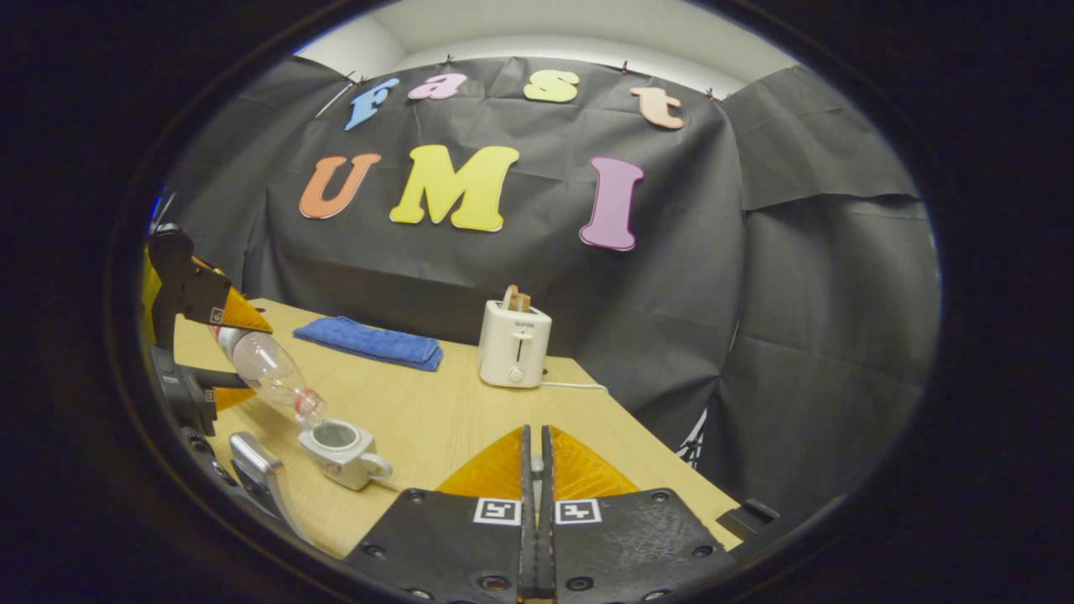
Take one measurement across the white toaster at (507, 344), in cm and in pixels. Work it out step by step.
Physical size: about 13.8 cm
Opposite edges: (479, 339), (546, 351)
Apparent size = sqrt((546 - 479)^2 + (351 - 339)^2) = 68 px
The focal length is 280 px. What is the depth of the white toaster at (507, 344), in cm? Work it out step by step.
Distance from the camera = focal length * physical size / apparent size = 280 * 13.8 / 68 = 56.8 cm
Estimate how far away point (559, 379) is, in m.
0.635
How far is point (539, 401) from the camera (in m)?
0.504
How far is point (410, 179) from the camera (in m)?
0.656
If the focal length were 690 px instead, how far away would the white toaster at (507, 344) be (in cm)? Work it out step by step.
Distance from the camera = focal length * physical size / apparent size = 690 * 13.8 / 68 = 140.0 cm
